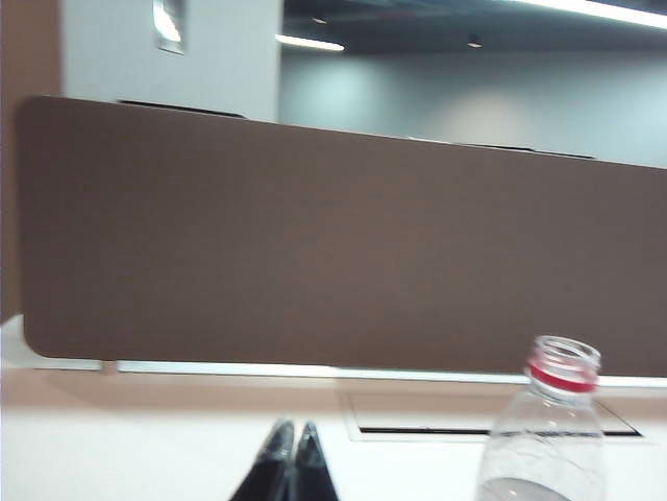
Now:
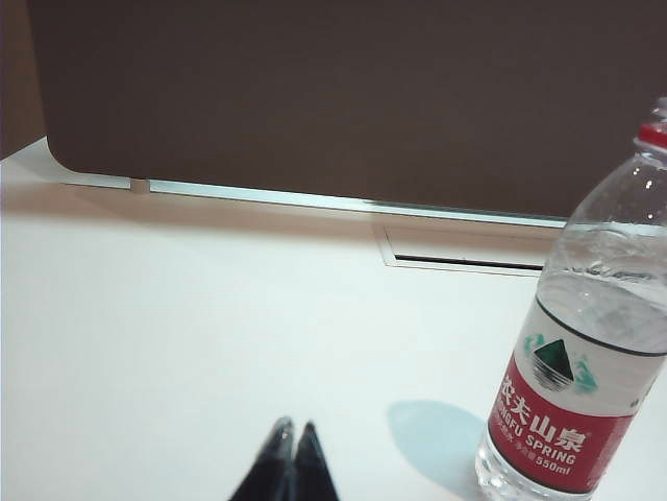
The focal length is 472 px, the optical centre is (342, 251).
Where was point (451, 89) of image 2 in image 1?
[399, 267]
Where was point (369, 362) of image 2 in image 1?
out of view
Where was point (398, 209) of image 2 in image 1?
[361, 373]
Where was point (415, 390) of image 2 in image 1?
out of view
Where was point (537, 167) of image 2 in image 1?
[484, 329]
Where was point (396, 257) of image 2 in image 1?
[361, 430]
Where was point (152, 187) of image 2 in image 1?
[121, 367]
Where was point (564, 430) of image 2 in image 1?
out of view
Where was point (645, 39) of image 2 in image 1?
[558, 220]
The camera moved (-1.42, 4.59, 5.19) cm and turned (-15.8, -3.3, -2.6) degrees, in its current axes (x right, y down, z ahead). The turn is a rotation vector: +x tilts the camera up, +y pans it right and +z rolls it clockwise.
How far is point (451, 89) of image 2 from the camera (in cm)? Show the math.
In image 1: (399, 267)
Lens distortion: small
Without the rotation = (399, 267) rotated by (15.8, 3.3, 2.6) degrees = (431, 137)
Disparity in y = 137 - 89 = 48 px
Pixels from centre = 137 - 251 = -114 px
Depth = (focal length * move down - pixels from centre * move ahead) / disparity = (472 * 4.59 - (-114) * 5.19) / 48 = (2166.48 - (-591.66)) / 48 = 2758.14 / 48 = 57.5 cm
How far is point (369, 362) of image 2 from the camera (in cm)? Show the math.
In image 1: out of view, so can't triangulate
Depth ≈ 37.8 cm
